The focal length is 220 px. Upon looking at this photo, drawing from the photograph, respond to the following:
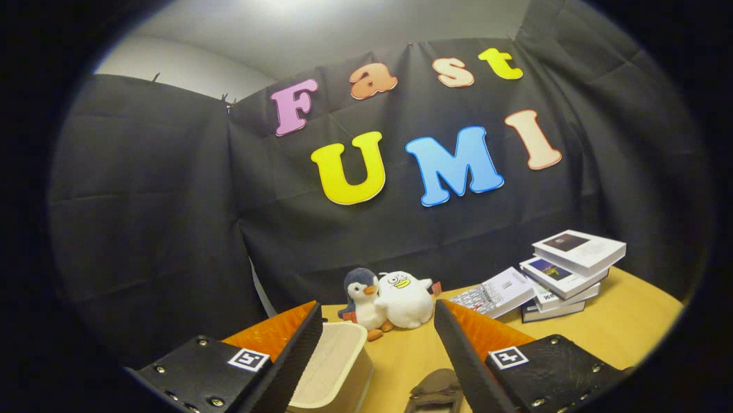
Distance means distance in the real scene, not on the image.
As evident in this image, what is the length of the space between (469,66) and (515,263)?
0.994m

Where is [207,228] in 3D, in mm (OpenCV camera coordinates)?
(-656, 100, 737)

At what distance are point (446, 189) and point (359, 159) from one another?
1.155 ft

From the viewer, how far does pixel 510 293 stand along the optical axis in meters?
0.415

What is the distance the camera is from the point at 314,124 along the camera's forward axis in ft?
2.917

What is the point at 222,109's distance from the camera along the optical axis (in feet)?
2.922

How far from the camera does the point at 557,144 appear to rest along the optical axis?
0.634 m

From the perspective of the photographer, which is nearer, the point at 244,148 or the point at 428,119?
the point at 428,119

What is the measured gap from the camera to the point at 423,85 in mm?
777

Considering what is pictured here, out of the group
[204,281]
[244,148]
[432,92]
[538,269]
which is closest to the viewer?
[538,269]

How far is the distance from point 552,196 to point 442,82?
2.320 ft

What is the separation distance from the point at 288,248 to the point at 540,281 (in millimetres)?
940

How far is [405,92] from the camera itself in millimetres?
798

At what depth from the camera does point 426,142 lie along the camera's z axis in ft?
2.578

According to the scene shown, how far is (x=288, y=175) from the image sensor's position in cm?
90.8

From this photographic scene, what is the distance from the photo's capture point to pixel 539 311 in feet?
1.082

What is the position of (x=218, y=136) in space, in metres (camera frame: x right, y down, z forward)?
(-0.726, -0.389, 0.853)

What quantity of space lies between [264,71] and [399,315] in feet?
6.848

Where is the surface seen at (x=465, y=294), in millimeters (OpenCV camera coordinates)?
(280, 290, 548)

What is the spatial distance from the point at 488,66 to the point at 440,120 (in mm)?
448

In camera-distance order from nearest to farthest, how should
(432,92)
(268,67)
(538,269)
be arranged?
(538,269) → (432,92) → (268,67)

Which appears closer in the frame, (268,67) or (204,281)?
(204,281)
